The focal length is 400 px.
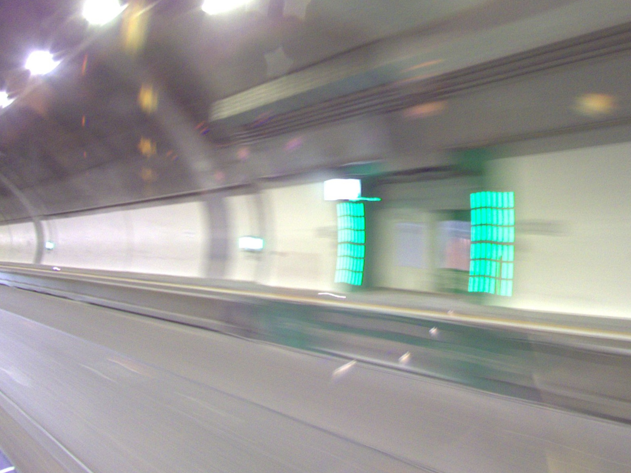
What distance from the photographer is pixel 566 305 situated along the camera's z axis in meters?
7.66

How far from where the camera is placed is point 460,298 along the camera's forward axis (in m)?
9.40

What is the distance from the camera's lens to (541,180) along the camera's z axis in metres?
8.06

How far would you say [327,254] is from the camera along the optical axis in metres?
11.3

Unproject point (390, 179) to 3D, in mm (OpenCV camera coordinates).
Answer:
(2040, -1520, 11121)

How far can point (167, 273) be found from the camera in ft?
55.2

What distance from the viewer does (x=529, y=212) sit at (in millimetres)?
8261

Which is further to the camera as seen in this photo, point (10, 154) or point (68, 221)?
point (68, 221)

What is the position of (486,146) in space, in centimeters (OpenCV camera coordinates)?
(349, -180, 845)

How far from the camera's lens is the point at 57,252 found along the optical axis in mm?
25142

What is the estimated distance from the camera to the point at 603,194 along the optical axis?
7.51 meters

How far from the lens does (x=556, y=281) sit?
787cm

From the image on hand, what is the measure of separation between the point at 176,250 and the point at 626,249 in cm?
1473

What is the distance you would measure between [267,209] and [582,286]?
27.1ft

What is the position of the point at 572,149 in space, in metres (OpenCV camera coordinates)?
(4.69, -1.55, 7.63)

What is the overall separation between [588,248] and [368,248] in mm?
4787

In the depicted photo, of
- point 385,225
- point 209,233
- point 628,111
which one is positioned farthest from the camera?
point 209,233

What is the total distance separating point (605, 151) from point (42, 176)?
83.1 feet

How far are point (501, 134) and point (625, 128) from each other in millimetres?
1916

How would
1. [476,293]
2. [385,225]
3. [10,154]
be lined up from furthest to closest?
[10,154] → [385,225] → [476,293]

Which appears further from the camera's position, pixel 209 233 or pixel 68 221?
pixel 68 221

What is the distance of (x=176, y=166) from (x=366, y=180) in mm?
8156
